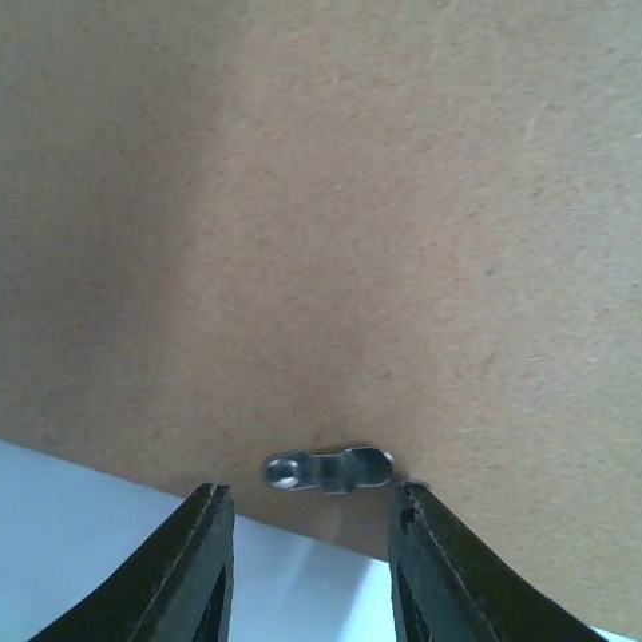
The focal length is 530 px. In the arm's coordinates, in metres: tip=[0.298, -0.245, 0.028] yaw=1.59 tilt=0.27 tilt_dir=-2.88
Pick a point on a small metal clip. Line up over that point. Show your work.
Small metal clip: at (364, 467)
Going straight down, the gripper lands at: (312, 501)
Offset right in the picture ≈ 0.010 m
Offset up in the picture ≈ 0.007 m
Picture right, in the arm's axes = (cos(yaw), sin(yaw)) = (cos(1.59), sin(1.59)) = (-0.019, 1.000)
Picture up, in the arm's axes = (-sin(yaw), cos(yaw)) = (-1.000, -0.019)
Move = offset right × picture right + offset up × picture up = 0.010 × (-0.019, 1.000) + 0.007 × (-1.000, -0.019) = (-0.007, 0.010) m
Goal = tip + move = (0.298, -0.245) + (-0.007, 0.010) = (0.291, -0.235) m
Distance to move = √((-0.007)² + 0.010²) = 0.012 m
Lined up before moving (within 0.02 m)? 0.012 < 0.02, so yes
